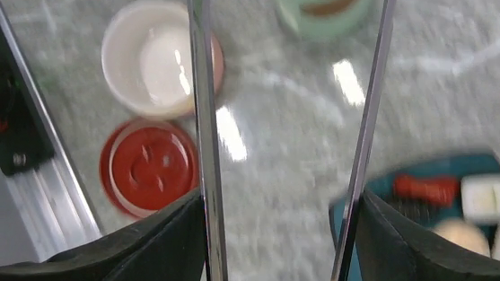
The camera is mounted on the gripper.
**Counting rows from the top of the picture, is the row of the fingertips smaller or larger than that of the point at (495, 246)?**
smaller

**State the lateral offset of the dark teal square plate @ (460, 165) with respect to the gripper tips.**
6.5 in to the right

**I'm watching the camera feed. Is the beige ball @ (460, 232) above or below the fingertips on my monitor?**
below

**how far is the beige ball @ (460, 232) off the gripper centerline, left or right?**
6.4 in to the right

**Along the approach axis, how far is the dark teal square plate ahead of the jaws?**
around 5.0 in

